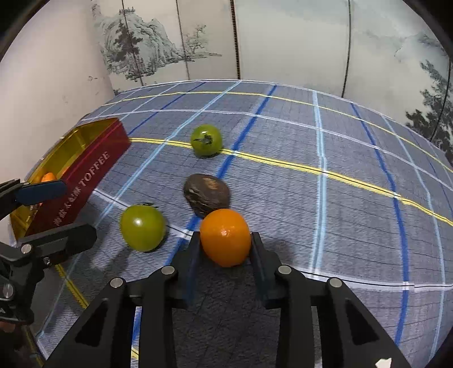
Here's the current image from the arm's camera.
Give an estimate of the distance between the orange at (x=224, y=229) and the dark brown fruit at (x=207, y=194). Around 3.6 centimetres
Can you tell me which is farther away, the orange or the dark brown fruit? The dark brown fruit
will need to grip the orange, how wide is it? Around 3.2 centimetres
